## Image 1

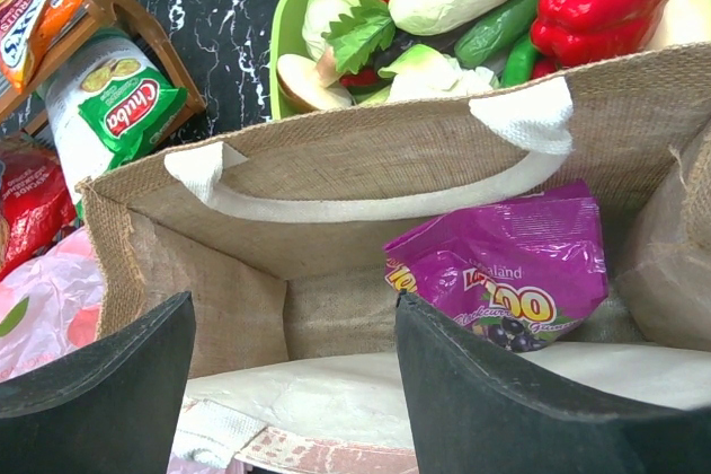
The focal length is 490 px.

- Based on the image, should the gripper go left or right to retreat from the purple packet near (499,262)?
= left
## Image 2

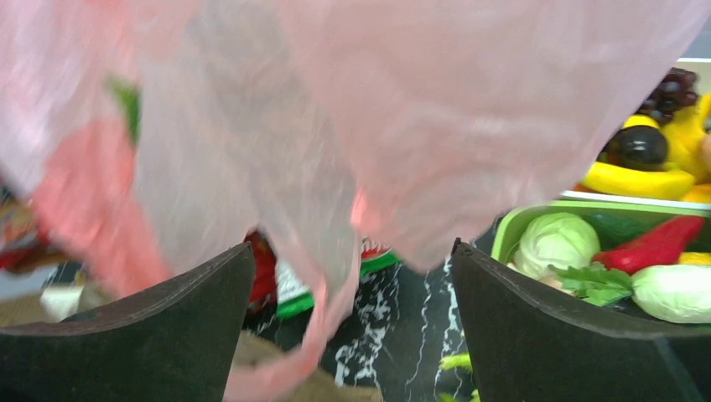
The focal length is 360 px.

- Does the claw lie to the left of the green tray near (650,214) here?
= yep
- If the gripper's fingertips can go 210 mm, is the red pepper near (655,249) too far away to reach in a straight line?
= yep
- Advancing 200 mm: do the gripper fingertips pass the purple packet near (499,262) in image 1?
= yep
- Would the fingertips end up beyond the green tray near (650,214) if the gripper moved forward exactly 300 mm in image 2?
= yep
